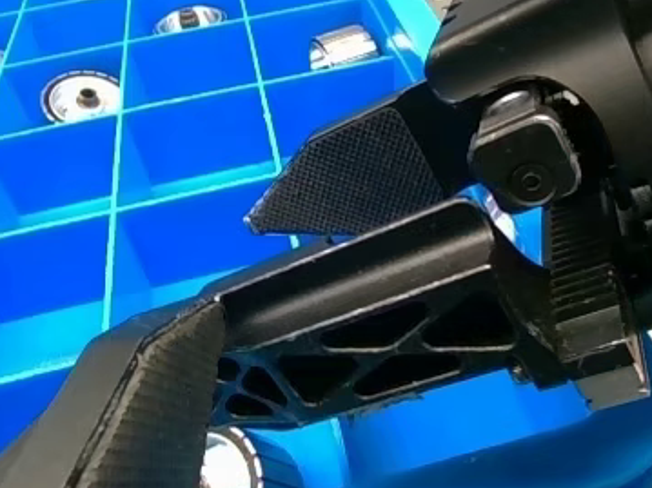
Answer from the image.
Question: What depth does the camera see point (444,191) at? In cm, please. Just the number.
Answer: 16.0

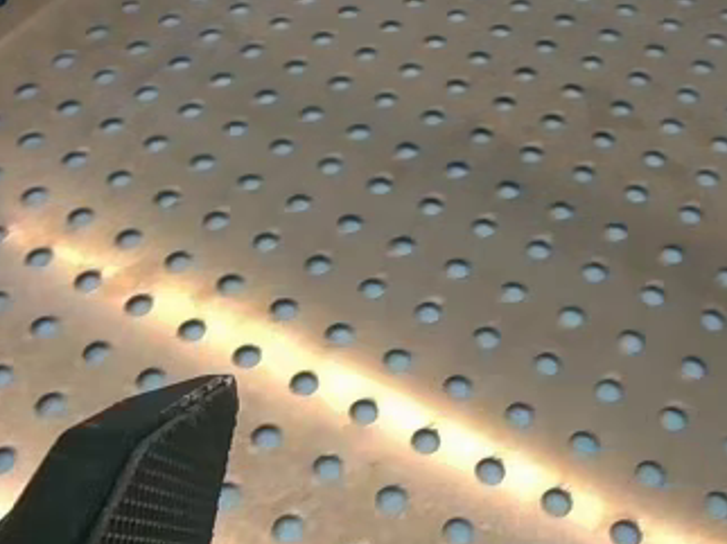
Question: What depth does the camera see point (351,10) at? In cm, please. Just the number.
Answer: 32.4

